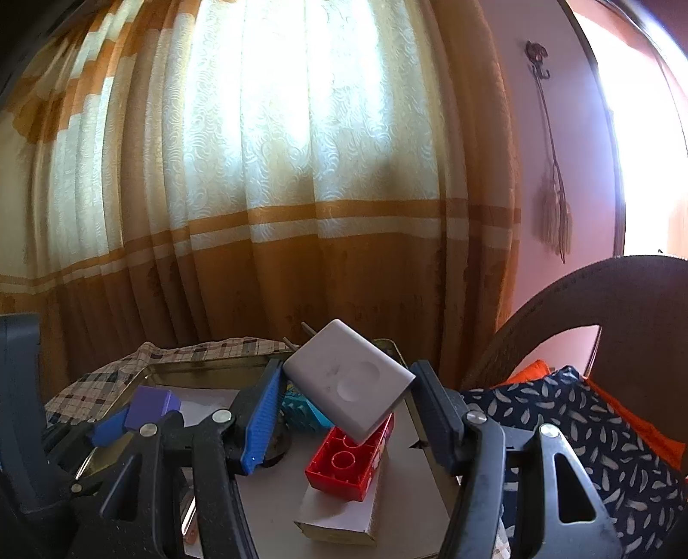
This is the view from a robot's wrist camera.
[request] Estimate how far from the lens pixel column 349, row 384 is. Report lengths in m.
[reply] 0.100
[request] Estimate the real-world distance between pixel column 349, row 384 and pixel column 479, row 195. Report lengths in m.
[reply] 0.393
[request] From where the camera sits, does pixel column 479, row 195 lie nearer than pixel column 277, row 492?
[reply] no
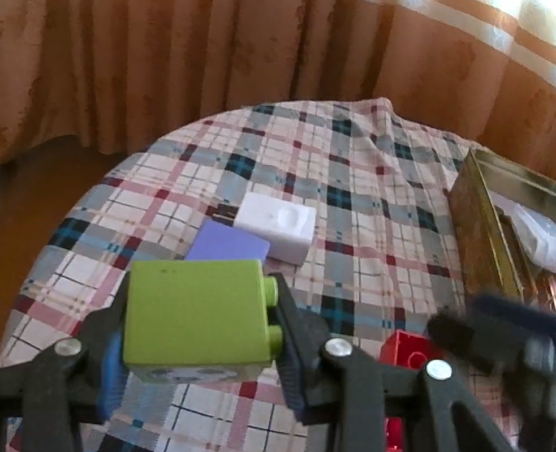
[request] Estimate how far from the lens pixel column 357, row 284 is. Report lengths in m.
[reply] 0.212
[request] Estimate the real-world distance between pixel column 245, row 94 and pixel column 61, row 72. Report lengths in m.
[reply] 0.691
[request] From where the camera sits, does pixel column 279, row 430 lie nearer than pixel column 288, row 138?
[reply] yes
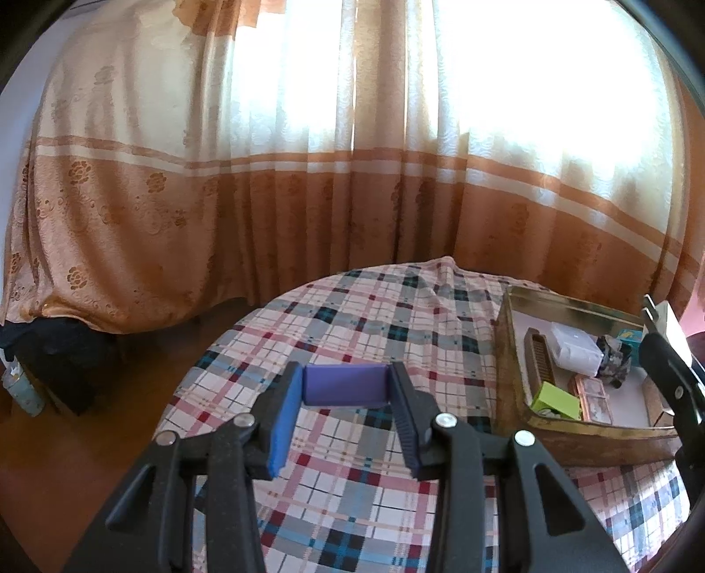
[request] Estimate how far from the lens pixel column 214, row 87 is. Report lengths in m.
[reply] 0.787
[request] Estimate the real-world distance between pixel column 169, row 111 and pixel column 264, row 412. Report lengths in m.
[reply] 1.133
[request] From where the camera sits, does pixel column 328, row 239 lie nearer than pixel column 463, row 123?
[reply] no
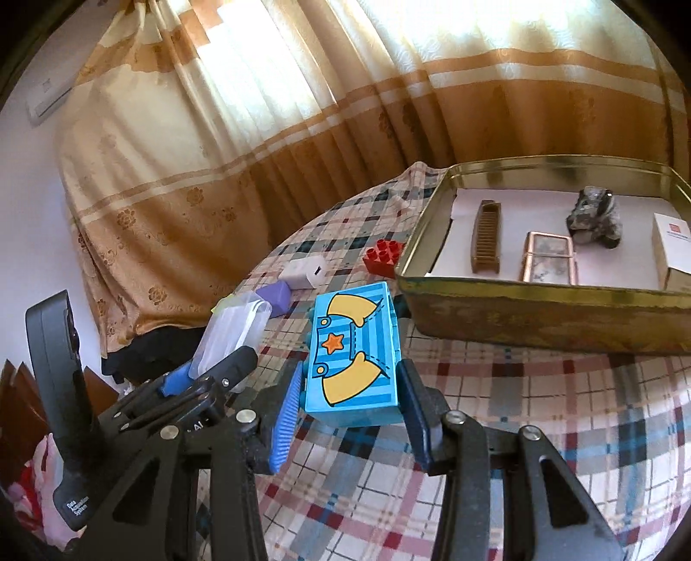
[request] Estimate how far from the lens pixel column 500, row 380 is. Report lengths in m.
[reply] 0.133
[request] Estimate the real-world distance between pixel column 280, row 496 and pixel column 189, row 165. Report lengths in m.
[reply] 1.212
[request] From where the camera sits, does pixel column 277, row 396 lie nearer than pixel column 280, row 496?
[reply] yes
